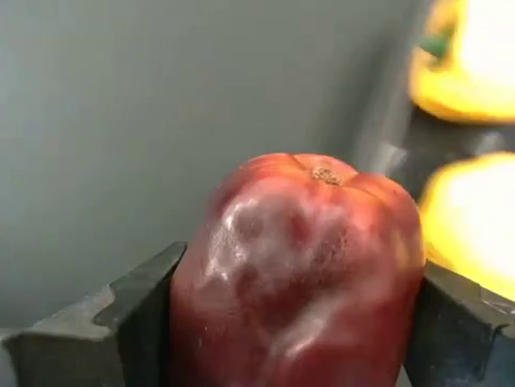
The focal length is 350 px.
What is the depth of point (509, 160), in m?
0.160
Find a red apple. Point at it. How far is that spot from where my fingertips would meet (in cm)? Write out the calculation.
Where the fingertips would meet: pixel (283, 258), depth ≈ 11.0 cm
Red apple: pixel (296, 263), depth ≈ 7.0 cm
Ahead = object depth - fingertip depth = 7.0 - 11.0 = -4.0 cm
Right of the fingertips ≈ -0.1 cm
Down from the fingertips ≈ -0.6 cm
Straight-line distance = √(ahead² + right² + down²) = √((-4.0)² + (-0.1)² + (-0.6)²) = 4.0 cm
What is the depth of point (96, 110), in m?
0.233
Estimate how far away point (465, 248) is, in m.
0.157
